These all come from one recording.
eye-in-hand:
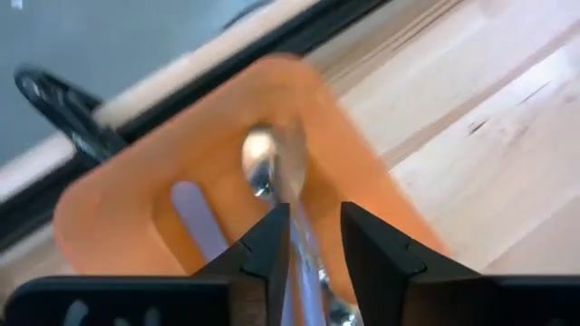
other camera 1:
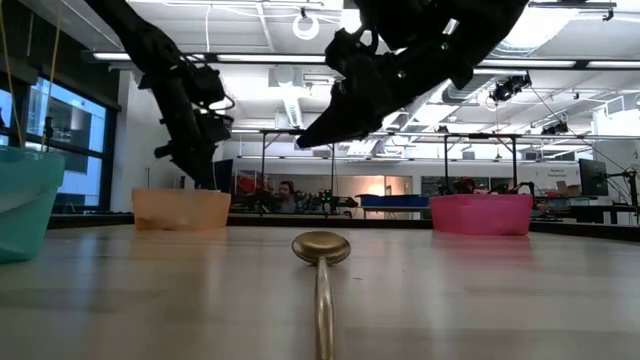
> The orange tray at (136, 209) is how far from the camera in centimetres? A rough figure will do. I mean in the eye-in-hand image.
The estimated depth of the orange tray at (136, 209) from the camera is 17 cm.
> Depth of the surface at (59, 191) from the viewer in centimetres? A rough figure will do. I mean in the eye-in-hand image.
Measured from the camera, the surface at (59, 191) is 17 cm away.
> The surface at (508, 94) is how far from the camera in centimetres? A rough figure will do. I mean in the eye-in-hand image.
The camera sees the surface at (508, 94) at a depth of 20 cm.
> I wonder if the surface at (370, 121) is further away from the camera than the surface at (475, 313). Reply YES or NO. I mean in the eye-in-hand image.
YES
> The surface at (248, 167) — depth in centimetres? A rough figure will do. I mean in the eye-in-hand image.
The range from the camera to the surface at (248, 167) is 17 cm.
